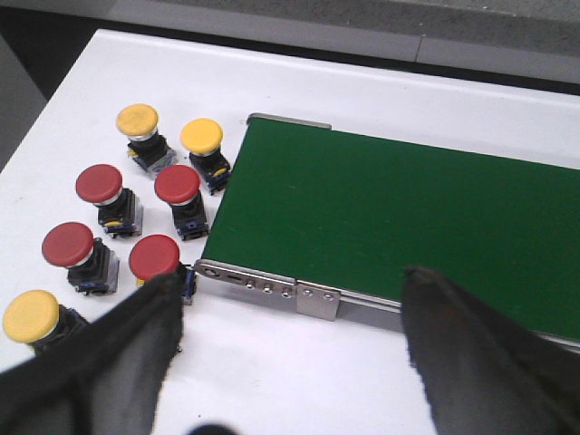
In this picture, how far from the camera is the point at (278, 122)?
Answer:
Approx. 41.1 centimetres
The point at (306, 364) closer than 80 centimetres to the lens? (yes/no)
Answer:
Yes
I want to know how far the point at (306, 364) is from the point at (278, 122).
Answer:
Approx. 21.3 centimetres
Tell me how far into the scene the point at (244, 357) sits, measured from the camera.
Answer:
Approx. 37.0 centimetres
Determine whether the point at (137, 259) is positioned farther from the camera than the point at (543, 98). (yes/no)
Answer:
No
